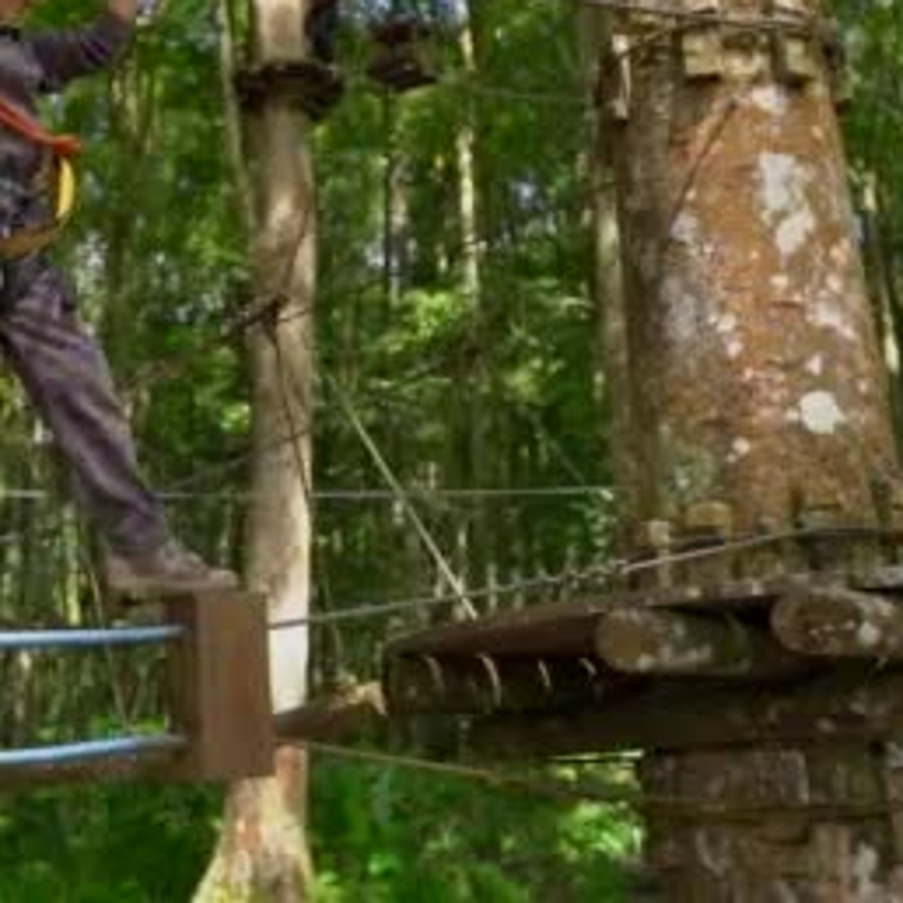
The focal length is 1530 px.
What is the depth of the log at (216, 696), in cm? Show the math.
Opposite edges: (213, 591), (228, 781)
Real size ~ 32.9 cm
Size in the image = sqrt((228 - 213)**2 + (781 - 591)**2) = 191 px
Depth = focal length * real size / size in the image = 1530 * 32.9 / 191 = 263.5 cm
